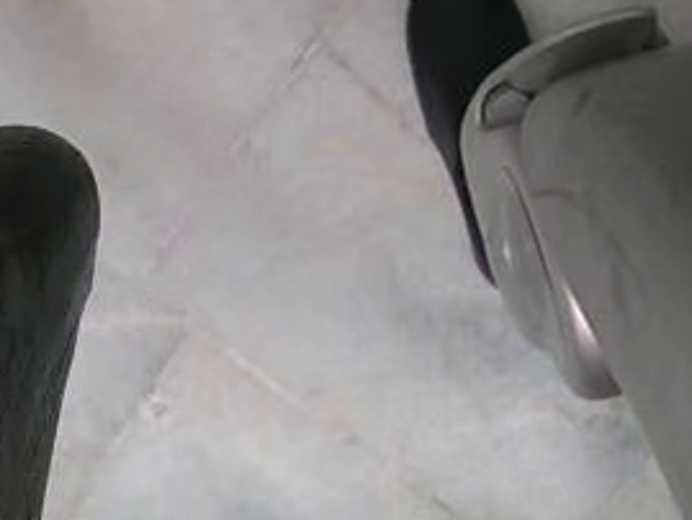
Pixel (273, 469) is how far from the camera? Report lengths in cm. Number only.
65.7
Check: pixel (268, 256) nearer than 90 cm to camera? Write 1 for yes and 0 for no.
1
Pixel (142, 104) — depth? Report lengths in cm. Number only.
59.8
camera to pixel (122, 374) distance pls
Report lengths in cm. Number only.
64.7
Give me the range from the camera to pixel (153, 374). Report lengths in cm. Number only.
64.6
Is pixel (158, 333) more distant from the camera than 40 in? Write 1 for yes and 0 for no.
0
